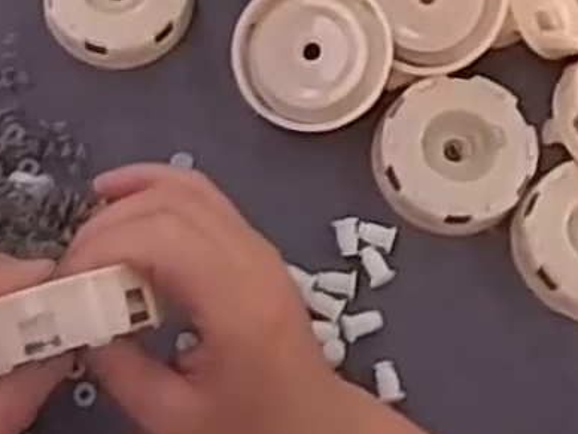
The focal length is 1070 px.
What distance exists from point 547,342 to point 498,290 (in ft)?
0.094

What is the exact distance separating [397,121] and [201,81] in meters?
0.090

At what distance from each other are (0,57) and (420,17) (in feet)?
0.616

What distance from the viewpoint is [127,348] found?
0.338 meters

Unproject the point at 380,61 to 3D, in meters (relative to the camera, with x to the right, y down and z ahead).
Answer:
(0.038, -0.066, 0.451)

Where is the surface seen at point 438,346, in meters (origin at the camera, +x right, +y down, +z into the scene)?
(0.062, 0.053, 0.458)

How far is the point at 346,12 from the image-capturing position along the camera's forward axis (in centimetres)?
46.2

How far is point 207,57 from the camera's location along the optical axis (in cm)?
48.3

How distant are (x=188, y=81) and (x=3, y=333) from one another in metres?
0.199

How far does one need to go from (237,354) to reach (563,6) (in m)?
0.219

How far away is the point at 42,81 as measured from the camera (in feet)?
1.540

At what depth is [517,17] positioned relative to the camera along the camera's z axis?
17.85 inches

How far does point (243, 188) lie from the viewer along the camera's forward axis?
0.466 metres

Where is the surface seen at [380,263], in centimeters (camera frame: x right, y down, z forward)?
(3.8, 1.9, 46.0)

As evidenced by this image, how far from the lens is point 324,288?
0.457 m

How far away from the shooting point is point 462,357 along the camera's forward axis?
1.503 feet

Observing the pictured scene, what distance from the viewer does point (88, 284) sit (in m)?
0.318
